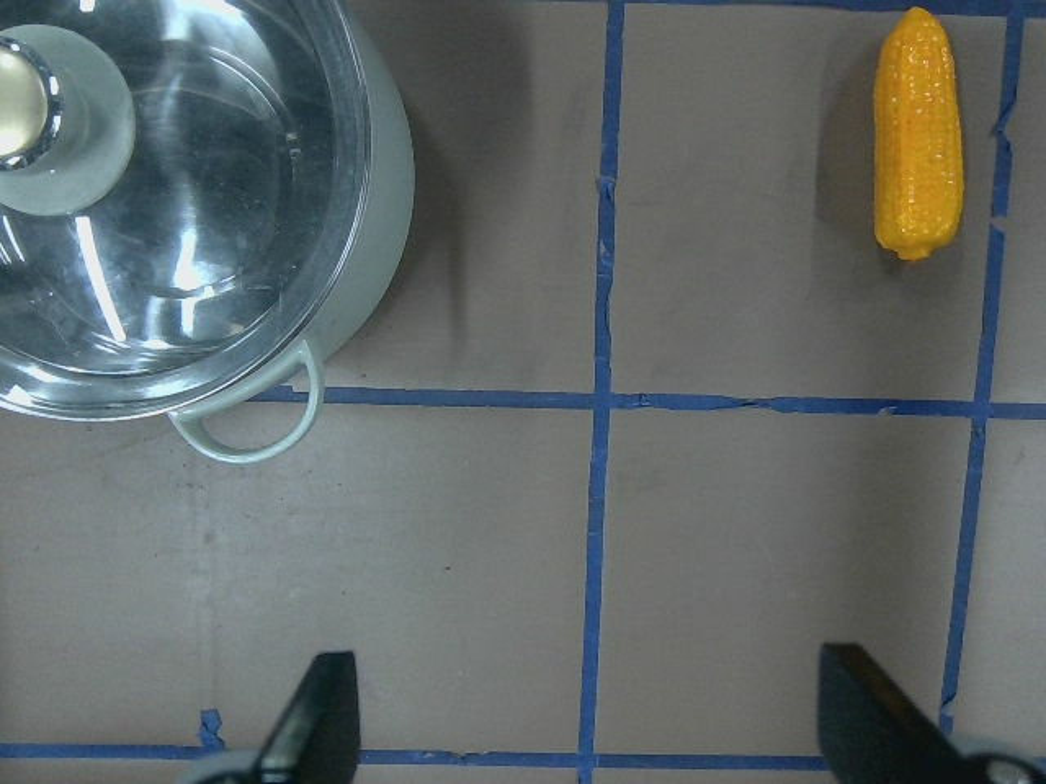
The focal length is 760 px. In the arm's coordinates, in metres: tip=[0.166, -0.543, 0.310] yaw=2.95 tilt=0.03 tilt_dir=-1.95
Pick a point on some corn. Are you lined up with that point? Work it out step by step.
Corn: pixel (917, 105)
Spot straight below the gripper: (545, 454)
Error right in the picture: about 0.207 m
Error up in the picture: about 0.196 m
Picture right, in the arm's axes = (cos(yaw), sin(yaw)) = (cos(2.95), sin(2.95)) = (-0.982, 0.190)
Picture up, in the arm's axes = (-sin(yaw), cos(yaw)) = (-0.190, -0.982)
Move = error right * picture right + error up * picture up = 0.207 * (-0.982, 0.190) + 0.196 * (-0.190, -0.982) = (-0.241, -0.153) m
Target = tip + move = (0.166, -0.543) + (-0.241, -0.153) = (-0.075, -0.696) m
Length of the move = sqrt((-0.241)^2 + (-0.153)^2) = 0.285 m
Lined up (within 0.02 m)? 0.285 >= 0.02, so no
